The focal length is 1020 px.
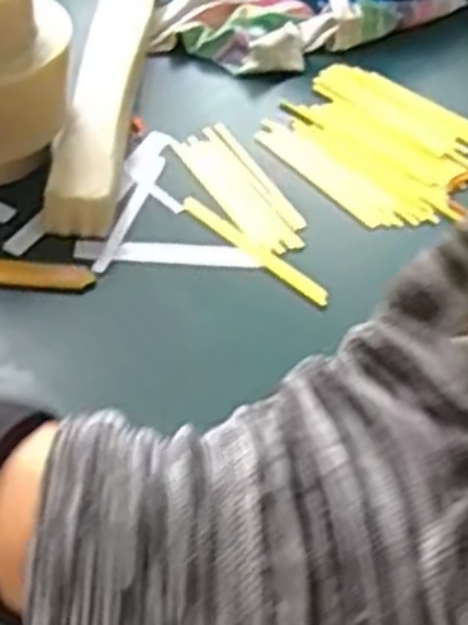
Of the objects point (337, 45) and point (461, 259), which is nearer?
point (461, 259)

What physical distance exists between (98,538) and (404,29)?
2.019 feet

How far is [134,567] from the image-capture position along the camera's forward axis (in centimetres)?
23.9

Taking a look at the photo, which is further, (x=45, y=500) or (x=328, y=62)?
(x=328, y=62)

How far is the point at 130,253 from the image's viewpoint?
0.578 m

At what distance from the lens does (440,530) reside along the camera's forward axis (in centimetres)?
23.3

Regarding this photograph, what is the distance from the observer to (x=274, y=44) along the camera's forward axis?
71.9 centimetres

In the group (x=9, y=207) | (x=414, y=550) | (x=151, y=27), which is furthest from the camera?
(x=151, y=27)

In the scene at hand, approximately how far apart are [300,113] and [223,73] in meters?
0.073

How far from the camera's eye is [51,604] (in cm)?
24.0

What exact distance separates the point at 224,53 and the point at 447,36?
7.72 inches

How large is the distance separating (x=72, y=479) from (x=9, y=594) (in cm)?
3.1

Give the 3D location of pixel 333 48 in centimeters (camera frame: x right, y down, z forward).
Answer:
(7.4, -19.4, 74.1)

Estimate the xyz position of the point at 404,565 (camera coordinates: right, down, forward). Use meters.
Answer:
(0.037, 0.055, 0.234)

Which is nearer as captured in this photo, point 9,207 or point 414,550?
point 414,550

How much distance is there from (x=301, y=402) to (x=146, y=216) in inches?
14.01

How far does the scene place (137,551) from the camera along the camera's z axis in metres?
0.239

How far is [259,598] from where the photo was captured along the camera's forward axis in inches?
9.29

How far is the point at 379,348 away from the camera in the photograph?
26.0 cm

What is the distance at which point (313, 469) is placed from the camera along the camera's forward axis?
247 millimetres

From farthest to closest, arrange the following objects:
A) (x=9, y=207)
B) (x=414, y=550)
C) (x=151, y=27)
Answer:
(x=151, y=27)
(x=9, y=207)
(x=414, y=550)

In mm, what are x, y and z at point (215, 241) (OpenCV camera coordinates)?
(-11, -41, 589)
